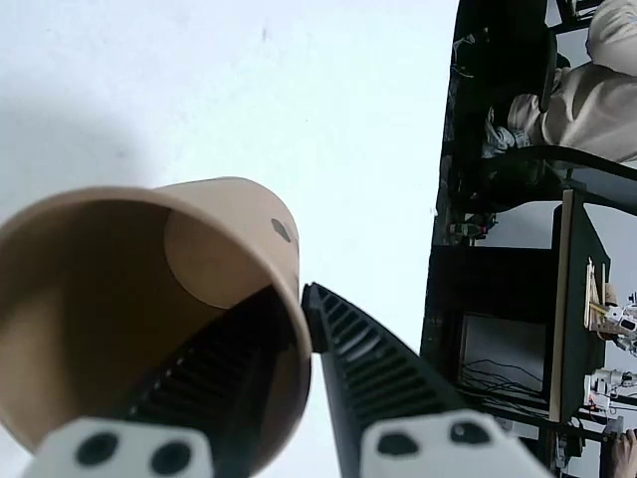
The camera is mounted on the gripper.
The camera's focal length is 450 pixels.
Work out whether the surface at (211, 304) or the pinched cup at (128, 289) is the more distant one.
surface at (211, 304)
